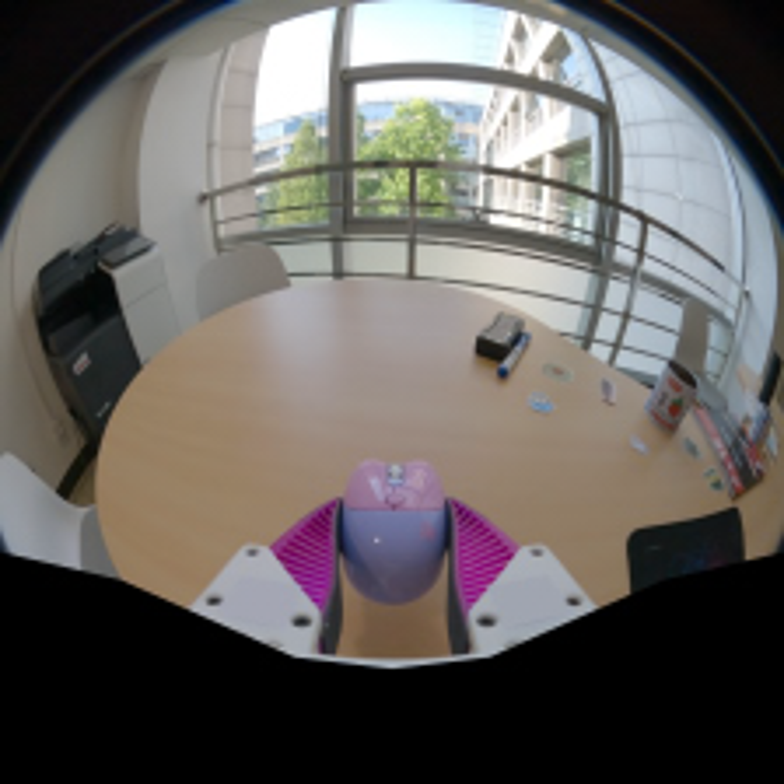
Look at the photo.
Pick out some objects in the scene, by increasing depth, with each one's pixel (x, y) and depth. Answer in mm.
- small sticker: [540, 404]; 359 mm
- blue marker: [509, 362]; 413 mm
- black eraser: [502, 330]; 449 mm
- white chair: [246, 271]; 983 mm

